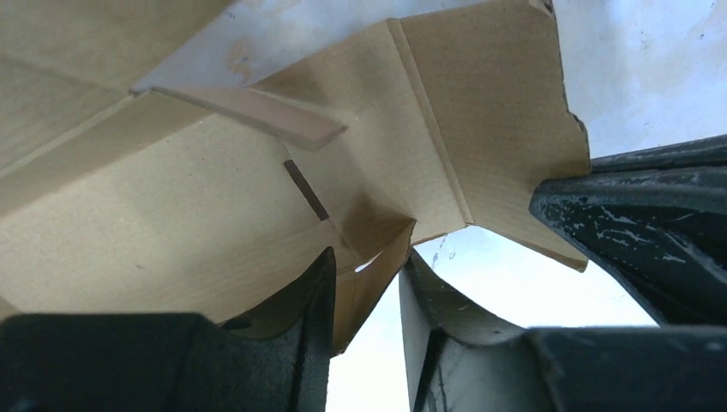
Depth-wise, which is further back, the spot at [553, 51] or the spot at [485, 235]?
the spot at [485, 235]

i need the depth for the spot at [93, 96]
Use cm.
14.2cm

How much distance separates the camera from the box at [171, 197]? Use cm.
15.5cm

How far from the camera would you say the spot at [133, 57] is? Use cm.
13.8cm

If I'm looking through this camera, how far away is the spot at [459, 201]? Use cm.
15.4cm

Determine whether the spot at [228, 198] is positioned at a distance of less than 20cm from the camera. Return a boolean.
true

